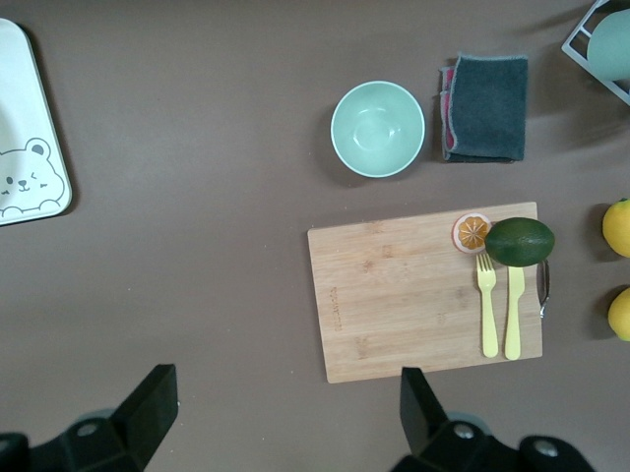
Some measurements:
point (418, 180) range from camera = 21.3 inches
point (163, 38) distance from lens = 20.3 inches
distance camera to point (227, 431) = 23.7 inches
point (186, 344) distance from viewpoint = 22.9 inches
